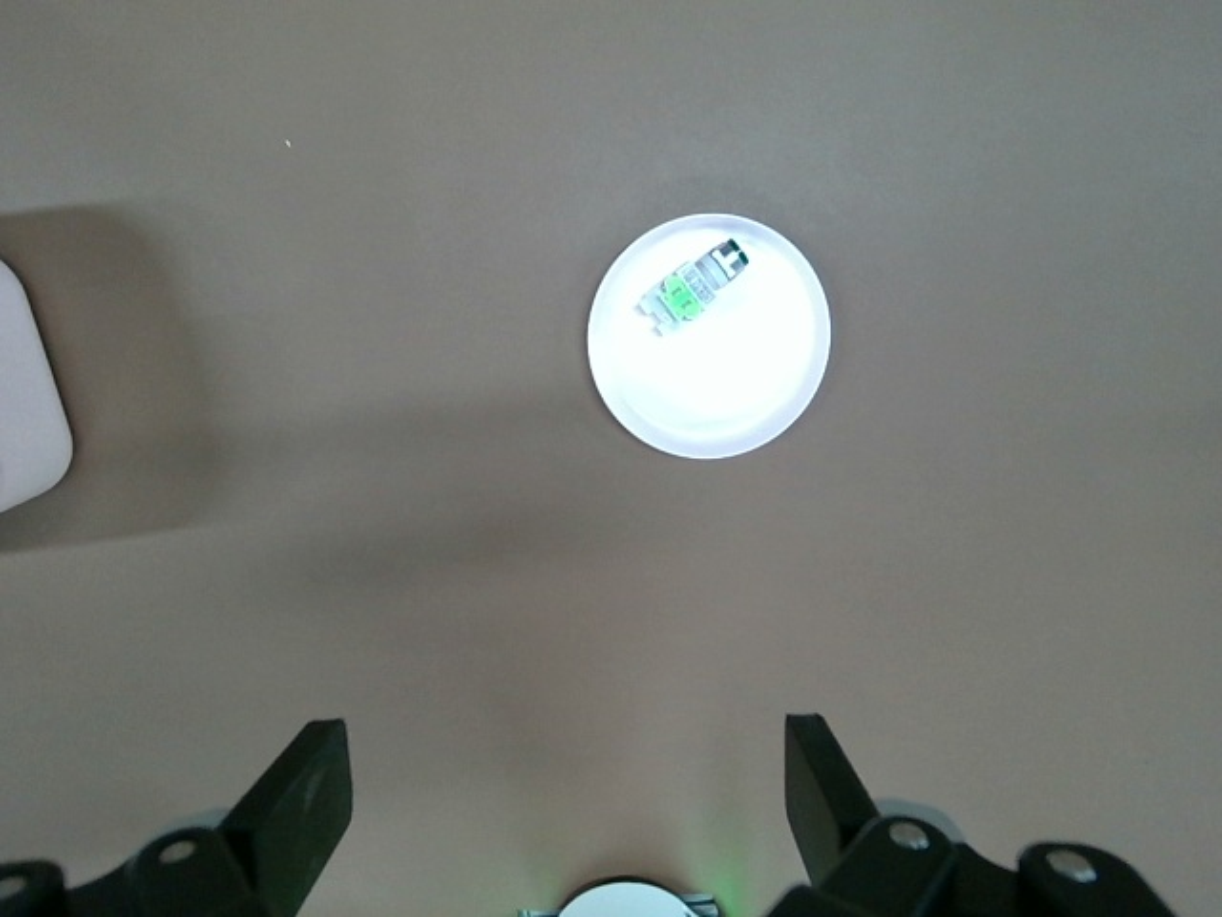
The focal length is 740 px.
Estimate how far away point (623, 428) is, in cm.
59.1
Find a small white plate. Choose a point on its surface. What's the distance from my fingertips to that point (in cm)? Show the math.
Where the fingertips would meet: pixel (567, 730), depth ≈ 16.4 cm
Small white plate: pixel (711, 390), depth ≈ 58.2 cm
Forward = object depth - fingertip depth = 58.2 - 16.4 = 41.8 cm
Right of the fingertips ≈ 8.6 cm
Down from the fingertips ≈ -11.5 cm
Distance = √(forward² + right² + down²) = √(41.8² + 8.6² + (-11.5)²) = 44.2 cm
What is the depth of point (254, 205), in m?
0.549
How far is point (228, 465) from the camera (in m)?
0.594
